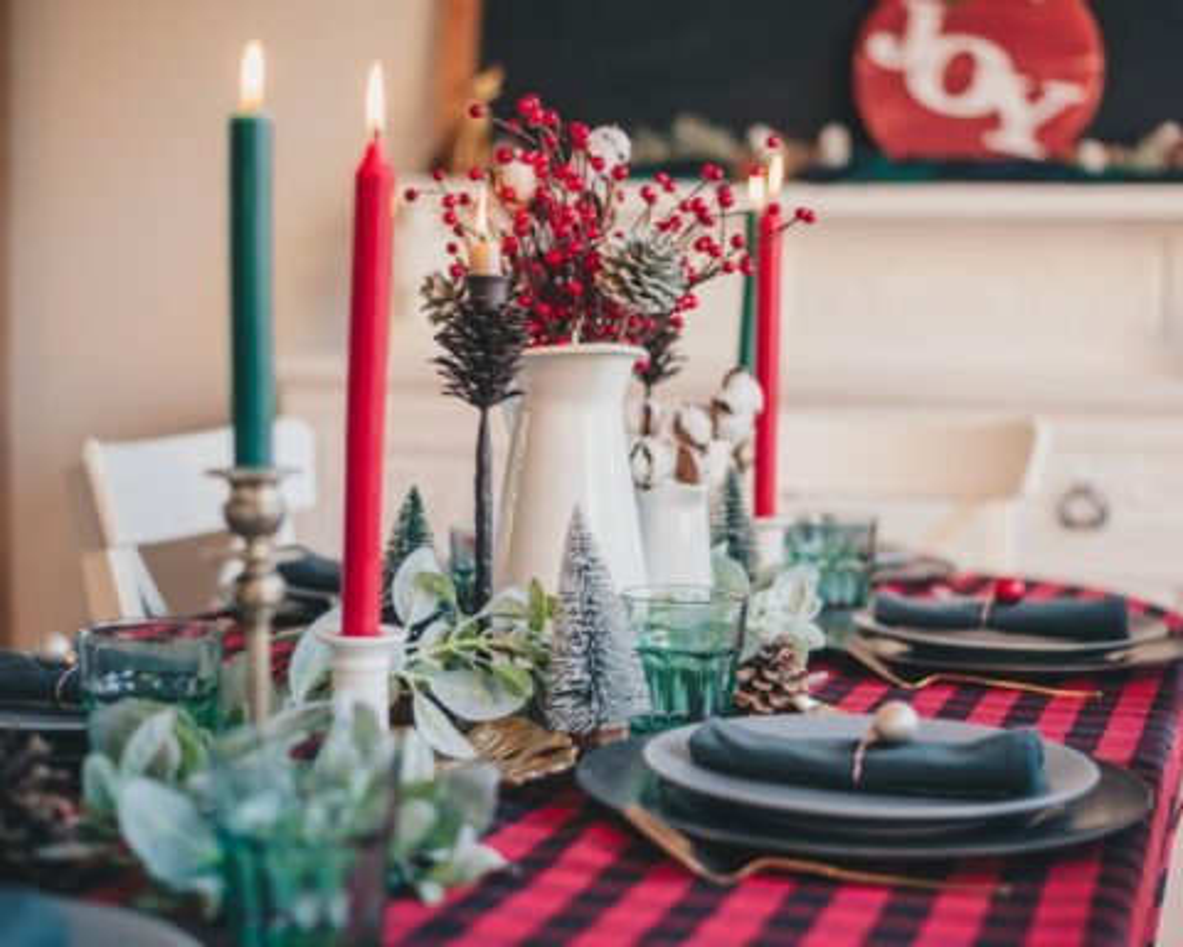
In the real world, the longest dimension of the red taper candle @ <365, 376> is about 0.3 metres.
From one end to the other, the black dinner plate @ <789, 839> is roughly 0.3 metres.
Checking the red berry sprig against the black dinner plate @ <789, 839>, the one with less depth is the black dinner plate.
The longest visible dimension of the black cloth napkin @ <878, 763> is 0.2 metres.
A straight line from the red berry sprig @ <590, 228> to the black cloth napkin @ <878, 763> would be 0.5 metres long.
